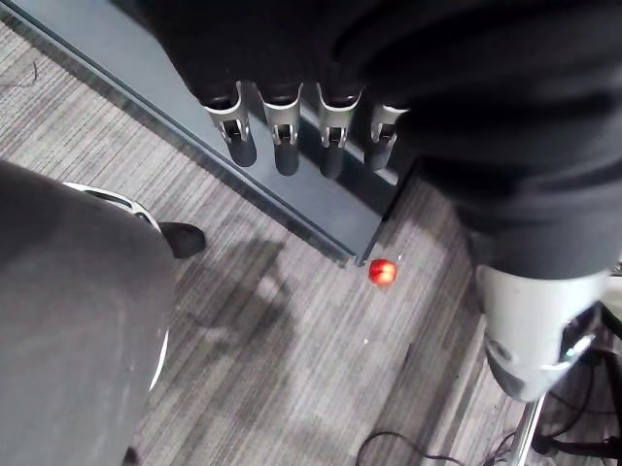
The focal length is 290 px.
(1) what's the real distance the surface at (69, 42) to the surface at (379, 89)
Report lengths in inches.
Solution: 22.3 inches
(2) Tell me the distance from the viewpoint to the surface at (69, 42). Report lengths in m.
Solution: 0.416 metres
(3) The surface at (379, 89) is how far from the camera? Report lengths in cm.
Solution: 6.9 centimetres
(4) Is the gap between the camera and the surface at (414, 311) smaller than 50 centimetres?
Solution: No
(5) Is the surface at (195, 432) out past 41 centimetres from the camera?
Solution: Yes
